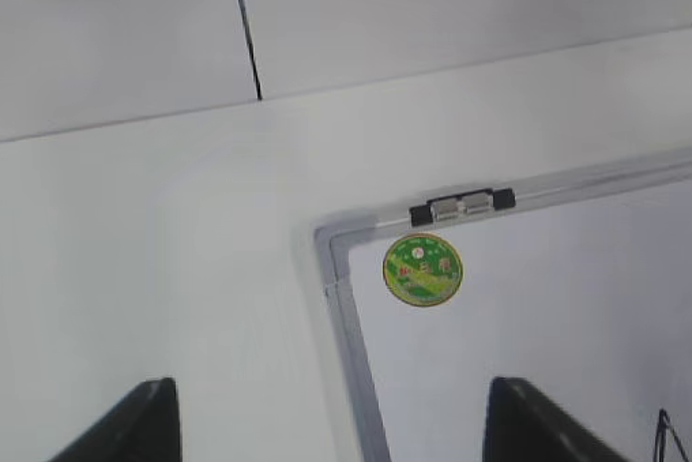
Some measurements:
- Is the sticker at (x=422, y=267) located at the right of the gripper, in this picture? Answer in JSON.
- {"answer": true}
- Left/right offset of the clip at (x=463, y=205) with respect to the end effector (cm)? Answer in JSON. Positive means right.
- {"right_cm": 9.6}
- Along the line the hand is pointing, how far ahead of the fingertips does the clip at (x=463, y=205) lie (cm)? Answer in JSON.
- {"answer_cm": 34.8}
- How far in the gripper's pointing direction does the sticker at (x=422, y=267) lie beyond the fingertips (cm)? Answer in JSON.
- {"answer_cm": 31.9}
